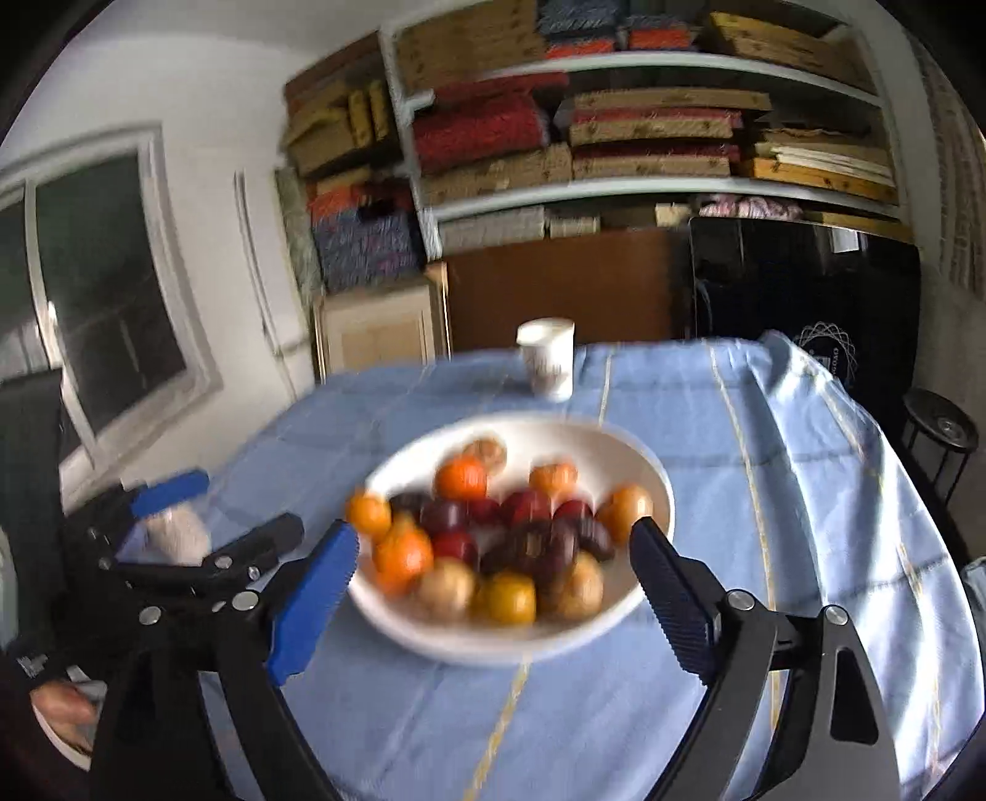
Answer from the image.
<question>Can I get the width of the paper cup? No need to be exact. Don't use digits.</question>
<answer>six centimetres</answer>
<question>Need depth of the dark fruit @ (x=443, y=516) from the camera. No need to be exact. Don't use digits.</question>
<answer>twenty-eight centimetres</answer>
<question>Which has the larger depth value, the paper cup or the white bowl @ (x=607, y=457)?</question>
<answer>the paper cup</answer>
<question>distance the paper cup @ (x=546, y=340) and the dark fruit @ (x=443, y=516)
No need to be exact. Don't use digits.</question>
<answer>twenty-seven centimetres</answer>
